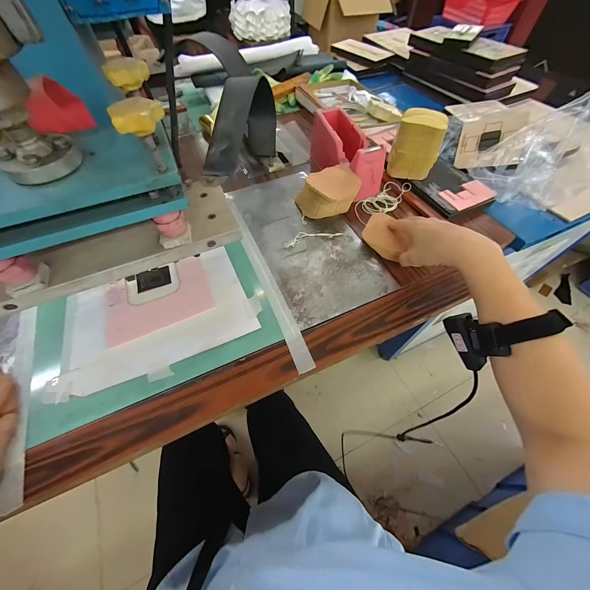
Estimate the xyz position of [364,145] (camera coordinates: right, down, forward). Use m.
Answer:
(0.138, -0.298, 0.494)

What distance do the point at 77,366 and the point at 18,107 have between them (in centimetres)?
28.4

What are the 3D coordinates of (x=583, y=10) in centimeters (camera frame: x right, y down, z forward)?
(133.7, -132.1, 115.1)

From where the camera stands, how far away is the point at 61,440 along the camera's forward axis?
0.285m

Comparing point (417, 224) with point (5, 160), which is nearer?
point (5, 160)

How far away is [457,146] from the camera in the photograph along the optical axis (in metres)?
0.537

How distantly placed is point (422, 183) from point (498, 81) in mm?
435

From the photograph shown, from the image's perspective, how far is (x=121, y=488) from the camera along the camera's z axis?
83.9 cm

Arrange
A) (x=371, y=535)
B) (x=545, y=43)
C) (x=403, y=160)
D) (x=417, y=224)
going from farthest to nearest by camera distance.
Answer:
(x=545, y=43)
(x=403, y=160)
(x=371, y=535)
(x=417, y=224)

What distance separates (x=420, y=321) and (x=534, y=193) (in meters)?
0.341

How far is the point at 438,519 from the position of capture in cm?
78.6

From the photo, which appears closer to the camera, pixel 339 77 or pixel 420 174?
pixel 420 174

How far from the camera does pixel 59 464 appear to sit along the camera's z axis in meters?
0.274

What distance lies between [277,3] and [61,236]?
7.479ft

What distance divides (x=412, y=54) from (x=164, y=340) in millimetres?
1038

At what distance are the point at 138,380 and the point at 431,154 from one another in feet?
1.973

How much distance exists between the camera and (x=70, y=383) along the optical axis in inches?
12.41

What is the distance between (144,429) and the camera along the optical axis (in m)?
0.290

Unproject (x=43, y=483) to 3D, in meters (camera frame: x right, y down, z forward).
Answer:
(-0.270, 0.202, 0.266)

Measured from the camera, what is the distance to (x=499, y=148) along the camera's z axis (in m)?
0.479

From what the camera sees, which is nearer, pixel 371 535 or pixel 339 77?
pixel 371 535

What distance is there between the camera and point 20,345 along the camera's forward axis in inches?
13.66

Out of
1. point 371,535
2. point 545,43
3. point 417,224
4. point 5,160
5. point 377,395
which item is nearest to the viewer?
point 5,160
